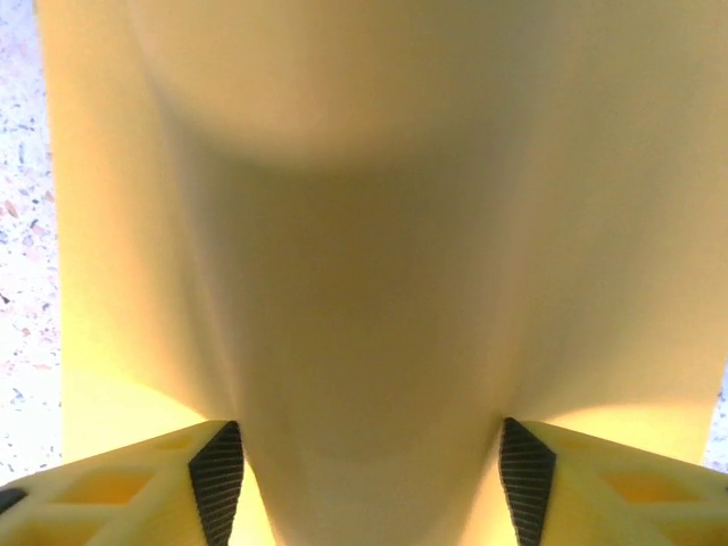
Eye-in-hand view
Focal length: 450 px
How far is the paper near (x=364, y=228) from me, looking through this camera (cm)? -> 8.9cm.
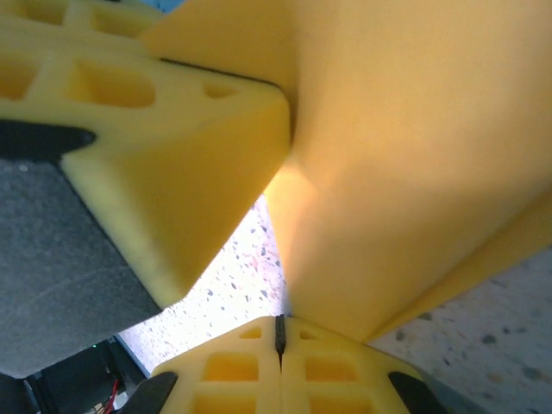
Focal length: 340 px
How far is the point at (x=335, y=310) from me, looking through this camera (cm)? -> 7.7cm.
